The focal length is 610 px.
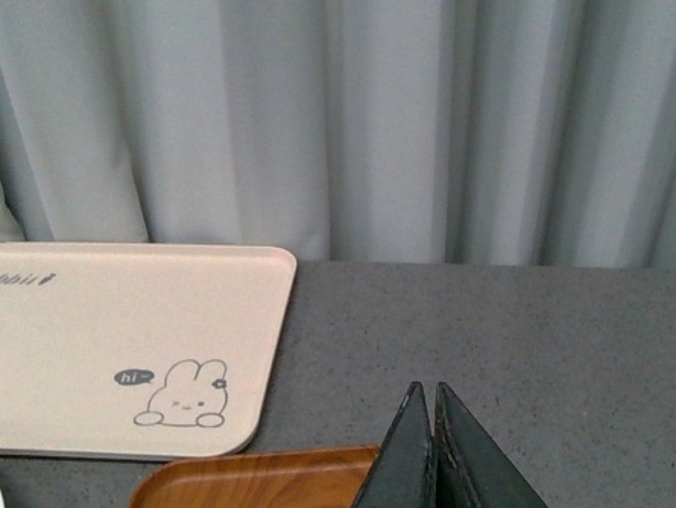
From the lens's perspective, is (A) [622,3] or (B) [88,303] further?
(B) [88,303]

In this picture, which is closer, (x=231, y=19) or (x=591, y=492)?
(x=591, y=492)

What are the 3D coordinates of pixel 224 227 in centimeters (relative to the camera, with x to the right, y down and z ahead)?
(-11.6, -2.7, 62.7)

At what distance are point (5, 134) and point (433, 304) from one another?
44.4cm

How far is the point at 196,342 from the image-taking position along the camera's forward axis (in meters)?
0.53

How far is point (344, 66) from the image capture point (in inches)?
21.37

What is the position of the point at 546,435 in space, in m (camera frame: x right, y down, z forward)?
(0.151, 0.132, 0.430)

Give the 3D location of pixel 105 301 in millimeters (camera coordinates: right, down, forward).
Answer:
(-221, 46, 585)

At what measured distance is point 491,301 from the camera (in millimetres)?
572

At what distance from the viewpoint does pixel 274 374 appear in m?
0.50

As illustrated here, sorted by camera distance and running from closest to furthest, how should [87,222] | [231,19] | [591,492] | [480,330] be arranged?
[591,492], [231,19], [480,330], [87,222]

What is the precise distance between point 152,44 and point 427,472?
0.53m

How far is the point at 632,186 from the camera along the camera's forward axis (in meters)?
0.58

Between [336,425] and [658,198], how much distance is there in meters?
0.40

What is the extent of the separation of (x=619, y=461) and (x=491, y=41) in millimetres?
364

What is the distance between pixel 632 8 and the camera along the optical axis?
1.670 feet

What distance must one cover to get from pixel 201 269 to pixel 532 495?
0.58 metres

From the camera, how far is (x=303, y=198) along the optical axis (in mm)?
605

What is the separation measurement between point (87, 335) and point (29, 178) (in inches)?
7.31

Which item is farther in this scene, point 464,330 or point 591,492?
point 464,330

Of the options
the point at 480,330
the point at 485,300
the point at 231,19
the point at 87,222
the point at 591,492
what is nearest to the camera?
the point at 591,492

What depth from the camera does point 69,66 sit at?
0.53m

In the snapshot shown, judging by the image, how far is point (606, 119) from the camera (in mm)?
558
